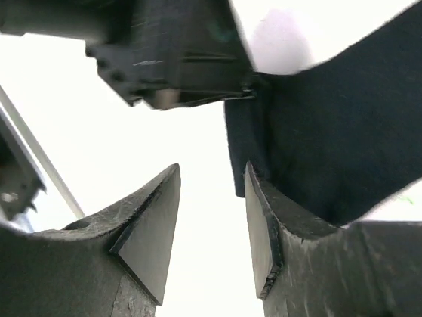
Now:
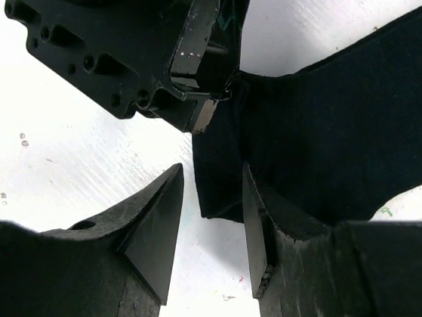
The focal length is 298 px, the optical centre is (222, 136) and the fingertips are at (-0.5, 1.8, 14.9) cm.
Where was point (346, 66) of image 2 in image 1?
[355, 57]
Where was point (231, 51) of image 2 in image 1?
[239, 58]
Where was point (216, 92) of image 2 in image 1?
[232, 91]
